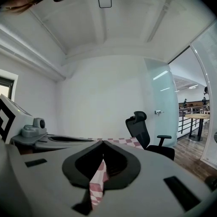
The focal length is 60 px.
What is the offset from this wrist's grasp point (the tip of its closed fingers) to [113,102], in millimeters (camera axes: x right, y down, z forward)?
(127, -181, 1226)

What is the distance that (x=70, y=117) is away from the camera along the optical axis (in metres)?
1.342

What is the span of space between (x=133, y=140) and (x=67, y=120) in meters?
1.430

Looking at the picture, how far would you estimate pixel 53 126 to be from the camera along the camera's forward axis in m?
1.209

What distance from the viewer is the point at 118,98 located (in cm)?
133.0

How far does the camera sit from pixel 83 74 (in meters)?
1.344

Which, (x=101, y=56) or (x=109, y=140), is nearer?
(x=109, y=140)

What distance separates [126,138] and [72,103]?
131.0cm

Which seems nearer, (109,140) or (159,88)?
(109,140)

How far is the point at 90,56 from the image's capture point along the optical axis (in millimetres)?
1438

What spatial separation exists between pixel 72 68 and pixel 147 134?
7.314 ft

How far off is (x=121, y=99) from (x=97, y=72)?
0.815 metres

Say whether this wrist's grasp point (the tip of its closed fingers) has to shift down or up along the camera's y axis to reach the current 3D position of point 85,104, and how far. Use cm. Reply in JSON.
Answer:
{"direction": "up", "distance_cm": 14.2}

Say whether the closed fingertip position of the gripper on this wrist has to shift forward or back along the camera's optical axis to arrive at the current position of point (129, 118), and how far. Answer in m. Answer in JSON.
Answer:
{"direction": "forward", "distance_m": 0.848}

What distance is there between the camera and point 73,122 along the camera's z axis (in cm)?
134.0

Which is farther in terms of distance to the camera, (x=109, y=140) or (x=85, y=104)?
(x=85, y=104)

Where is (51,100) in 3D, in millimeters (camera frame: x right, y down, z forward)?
(-1398, -206, 1216)

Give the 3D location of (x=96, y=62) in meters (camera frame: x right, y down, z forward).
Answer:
(-0.277, -1.134, 1.343)

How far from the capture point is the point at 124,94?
1.327m

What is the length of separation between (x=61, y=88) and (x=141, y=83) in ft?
6.343

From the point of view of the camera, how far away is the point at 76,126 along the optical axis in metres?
1.337

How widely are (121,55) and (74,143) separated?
1.950m

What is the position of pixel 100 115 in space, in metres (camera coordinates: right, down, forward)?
(-0.173, 0.139, 1.333)

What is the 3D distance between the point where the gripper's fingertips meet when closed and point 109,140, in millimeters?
724

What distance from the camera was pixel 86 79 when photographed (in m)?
1.340
